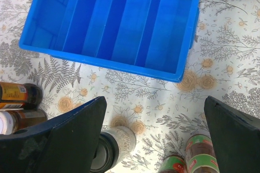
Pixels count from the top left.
> how much left or right till im lined up with the black-capped jar seen at column 113, row 146
[A] 6.4 centimeters to the right
[B] 6.4 centimeters to the left
[B] 6.4 centimeters to the left
> How far the fingers are from the sauce bottles seen at column 197, row 153?
[A] 66.5 centimeters
[B] 11.9 centimeters
[C] 21.2 centimeters
[D] 37.5 centimeters
[B] 11.9 centimeters
> Tell me the distance from the camera to the black-capped jar seen at column 113, row 146.
[A] 98.7 centimeters
[B] 64.1 centimeters
[C] 27.0 centimeters
[D] 41.6 centimeters
[C] 27.0 centimeters
